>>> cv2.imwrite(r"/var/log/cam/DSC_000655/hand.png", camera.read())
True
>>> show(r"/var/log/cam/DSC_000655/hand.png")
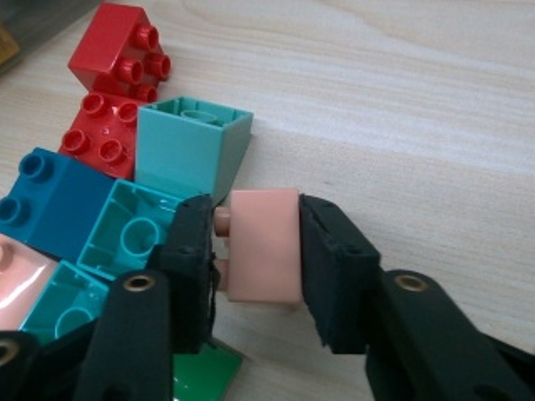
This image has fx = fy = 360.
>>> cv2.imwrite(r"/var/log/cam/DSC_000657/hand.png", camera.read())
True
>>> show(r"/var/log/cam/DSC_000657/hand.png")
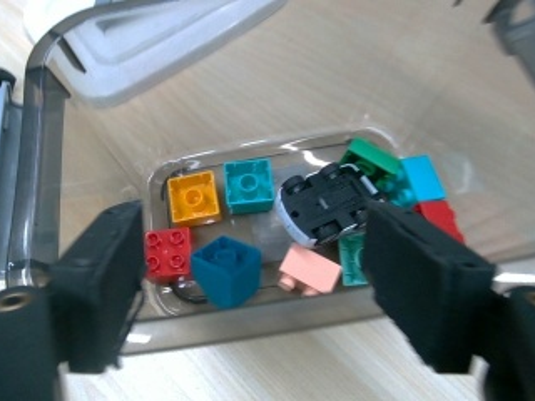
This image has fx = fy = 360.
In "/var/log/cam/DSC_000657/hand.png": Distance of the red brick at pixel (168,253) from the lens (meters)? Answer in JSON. {"value_m": 0.239}
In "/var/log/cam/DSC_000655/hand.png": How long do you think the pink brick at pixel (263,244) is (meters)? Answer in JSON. {"value_m": 0.030}
